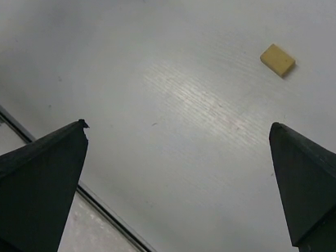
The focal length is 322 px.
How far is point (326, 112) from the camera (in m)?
0.327
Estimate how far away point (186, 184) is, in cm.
35.0
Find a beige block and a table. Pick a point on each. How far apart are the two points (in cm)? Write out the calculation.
Beige block: pixel (278, 59), depth ~ 34.8 cm
Table: pixel (167, 2), depth ~ 43.0 cm
Offset across the image ~ 15.1 cm
Depth offset = 43.0 - 34.8 = 8.2 cm
Total distance = sqrt(offset across the image**2 + depth offset**2) = sqrt(15.1**2 + 8.2**2) = 17.2 cm
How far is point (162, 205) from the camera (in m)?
0.351
